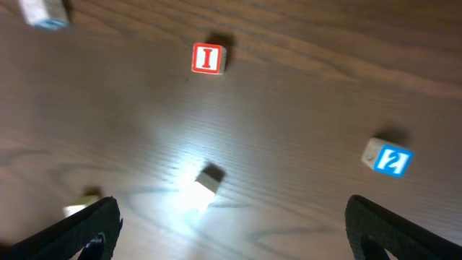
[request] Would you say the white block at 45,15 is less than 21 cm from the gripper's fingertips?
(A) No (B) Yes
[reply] (A) No
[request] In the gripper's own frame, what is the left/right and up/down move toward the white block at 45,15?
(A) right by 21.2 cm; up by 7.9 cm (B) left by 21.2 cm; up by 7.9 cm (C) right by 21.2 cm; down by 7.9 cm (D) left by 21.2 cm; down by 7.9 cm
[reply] (B) left by 21.2 cm; up by 7.9 cm
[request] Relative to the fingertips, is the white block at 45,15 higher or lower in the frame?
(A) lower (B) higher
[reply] (B) higher
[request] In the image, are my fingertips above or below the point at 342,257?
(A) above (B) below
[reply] (A) above
